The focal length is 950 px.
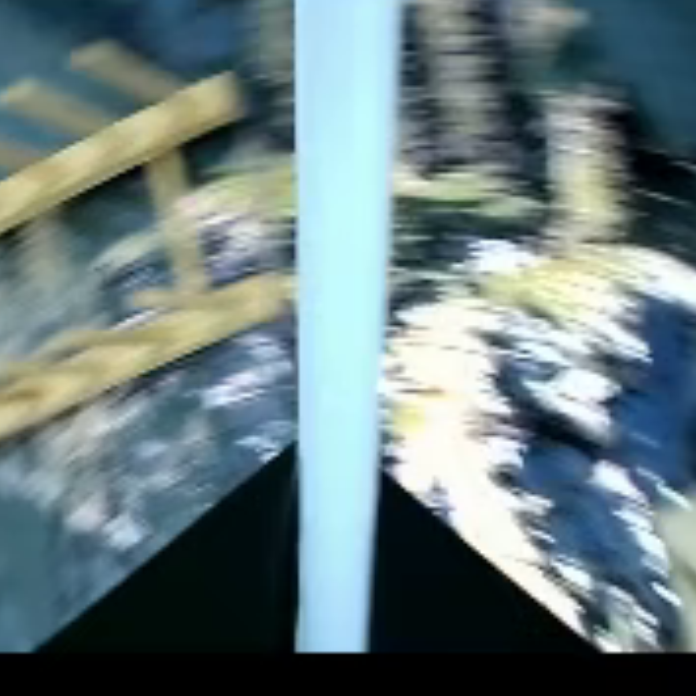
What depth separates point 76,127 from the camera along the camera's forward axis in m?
0.470

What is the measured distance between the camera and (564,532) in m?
0.393

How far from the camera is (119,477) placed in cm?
45.7

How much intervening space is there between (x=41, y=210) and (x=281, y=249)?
0.436ft

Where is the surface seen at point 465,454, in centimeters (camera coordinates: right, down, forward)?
(5.0, 4.5, 40.7)

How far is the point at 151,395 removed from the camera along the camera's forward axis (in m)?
0.453

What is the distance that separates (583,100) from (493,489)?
166mm

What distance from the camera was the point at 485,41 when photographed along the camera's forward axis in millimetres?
406

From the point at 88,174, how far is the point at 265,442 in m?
0.158

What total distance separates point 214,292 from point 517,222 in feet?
0.466

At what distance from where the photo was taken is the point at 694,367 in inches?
14.92

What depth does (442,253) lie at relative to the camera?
41.1 centimetres

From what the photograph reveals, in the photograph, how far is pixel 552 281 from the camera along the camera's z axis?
0.396 meters

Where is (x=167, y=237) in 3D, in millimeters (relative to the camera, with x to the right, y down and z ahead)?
(-87, -53, 452)

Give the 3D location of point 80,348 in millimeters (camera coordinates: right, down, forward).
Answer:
(-133, 0, 466)

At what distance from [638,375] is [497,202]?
3.61 inches

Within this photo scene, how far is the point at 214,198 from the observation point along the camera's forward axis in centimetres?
44.5

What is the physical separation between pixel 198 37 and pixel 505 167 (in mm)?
164
